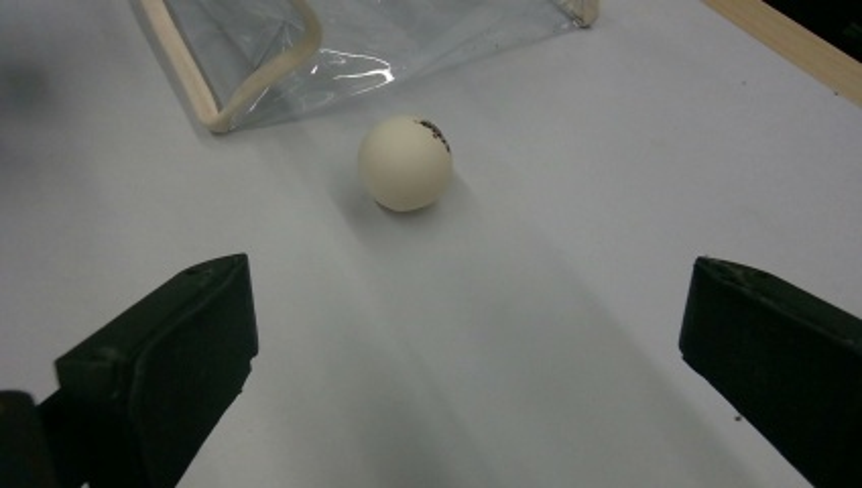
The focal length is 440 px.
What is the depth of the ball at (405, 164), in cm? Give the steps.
Physical size ~ 3.8 cm
Edge pixels: (405, 116), (405, 212)
Size in the image = 212 - 116 = 96 px
Depth = focal length * physical size / size in the image = 440 * 3.8 / 96 = 17.4 cm
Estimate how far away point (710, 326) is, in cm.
8.2
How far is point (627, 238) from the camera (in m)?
0.201
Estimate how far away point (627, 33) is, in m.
0.288
